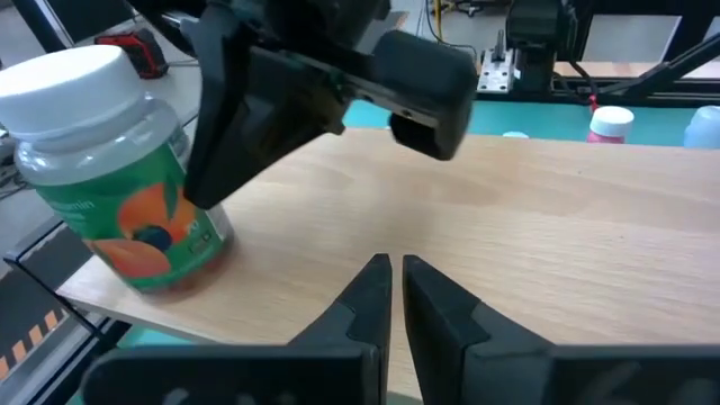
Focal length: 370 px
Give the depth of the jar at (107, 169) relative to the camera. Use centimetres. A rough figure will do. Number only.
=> 15
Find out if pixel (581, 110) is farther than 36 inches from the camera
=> nope
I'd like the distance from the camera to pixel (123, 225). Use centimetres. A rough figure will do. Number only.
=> 16
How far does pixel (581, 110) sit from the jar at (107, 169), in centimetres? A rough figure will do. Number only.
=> 59
